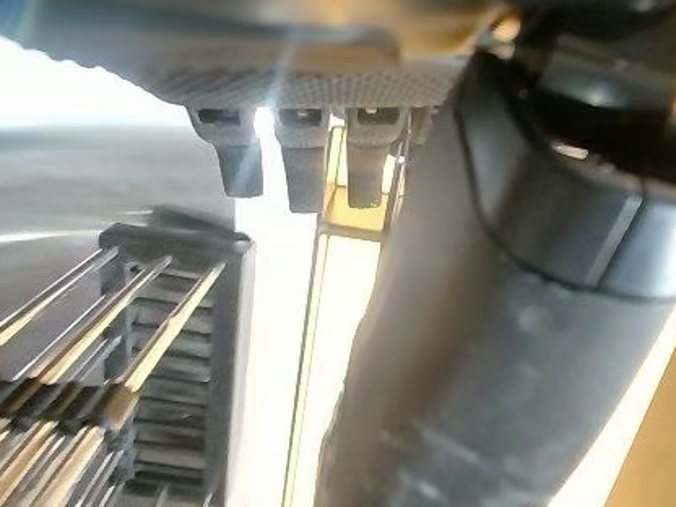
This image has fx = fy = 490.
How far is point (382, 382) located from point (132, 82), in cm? It comes to 5.2 centimetres.
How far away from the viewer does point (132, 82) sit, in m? Close to 0.068 metres.
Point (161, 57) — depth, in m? Maybe 0.060 metres.
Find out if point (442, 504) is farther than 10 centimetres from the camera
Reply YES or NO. NO
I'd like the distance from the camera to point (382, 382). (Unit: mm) The depth is 62 millimetres.
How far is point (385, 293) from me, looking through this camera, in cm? Roughly 6.2 centimetres.
